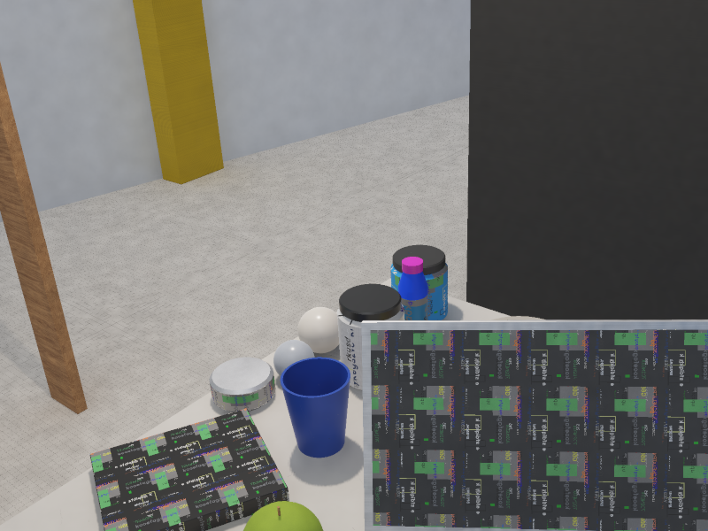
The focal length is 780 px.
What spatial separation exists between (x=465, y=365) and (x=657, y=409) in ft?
0.626

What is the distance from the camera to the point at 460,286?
2.912m

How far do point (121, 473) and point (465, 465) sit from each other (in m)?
0.392

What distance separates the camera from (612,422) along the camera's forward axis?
2.504 feet

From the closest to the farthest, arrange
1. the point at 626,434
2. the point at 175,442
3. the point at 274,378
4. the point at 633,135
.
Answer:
the point at 626,434 → the point at 175,442 → the point at 274,378 → the point at 633,135

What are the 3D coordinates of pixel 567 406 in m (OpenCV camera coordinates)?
(0.211, 0.140, 0.767)

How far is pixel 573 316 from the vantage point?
4.705 ft

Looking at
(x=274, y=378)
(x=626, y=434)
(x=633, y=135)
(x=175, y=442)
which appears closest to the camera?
(x=626, y=434)

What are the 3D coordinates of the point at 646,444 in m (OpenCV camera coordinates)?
(0.287, 0.176, 0.761)

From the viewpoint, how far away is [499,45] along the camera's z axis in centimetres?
132.3

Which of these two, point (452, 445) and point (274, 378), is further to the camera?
point (274, 378)

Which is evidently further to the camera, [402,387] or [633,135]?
[633,135]

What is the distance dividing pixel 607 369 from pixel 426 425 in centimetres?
18.7

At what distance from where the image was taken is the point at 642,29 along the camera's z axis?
3.810 feet

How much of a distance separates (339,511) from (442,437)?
0.153 m

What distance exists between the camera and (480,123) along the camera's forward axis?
1.406m

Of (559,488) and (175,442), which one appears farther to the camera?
(175,442)

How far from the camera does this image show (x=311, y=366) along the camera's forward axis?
941 millimetres

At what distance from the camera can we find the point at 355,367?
1.018 meters

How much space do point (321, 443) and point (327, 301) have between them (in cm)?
195.5

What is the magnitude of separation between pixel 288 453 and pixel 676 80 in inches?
30.92

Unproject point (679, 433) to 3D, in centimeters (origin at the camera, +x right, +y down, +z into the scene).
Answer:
(31.8, 16.4, 75.8)

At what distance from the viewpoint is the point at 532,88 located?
1314 mm
